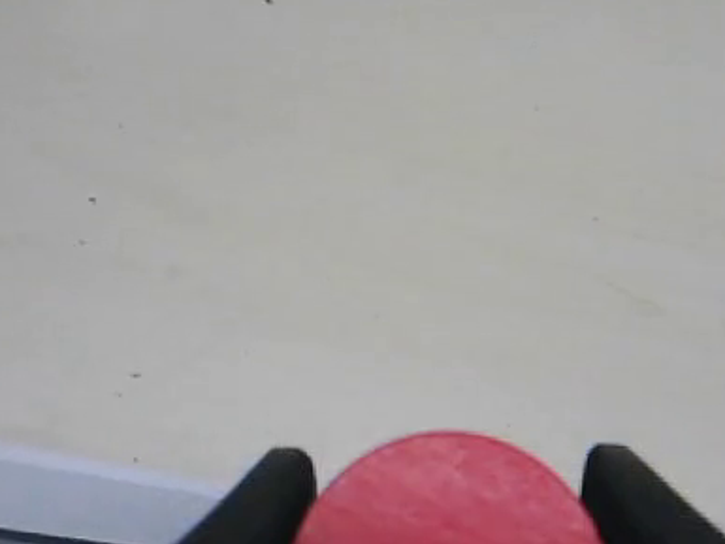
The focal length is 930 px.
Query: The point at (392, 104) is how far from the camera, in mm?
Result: 275
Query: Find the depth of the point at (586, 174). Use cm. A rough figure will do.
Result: 26
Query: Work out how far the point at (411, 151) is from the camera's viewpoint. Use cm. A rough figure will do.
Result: 27
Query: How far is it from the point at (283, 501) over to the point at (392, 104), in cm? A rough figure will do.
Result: 19
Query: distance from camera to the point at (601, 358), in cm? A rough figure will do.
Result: 24
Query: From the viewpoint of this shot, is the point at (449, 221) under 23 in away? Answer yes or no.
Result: yes
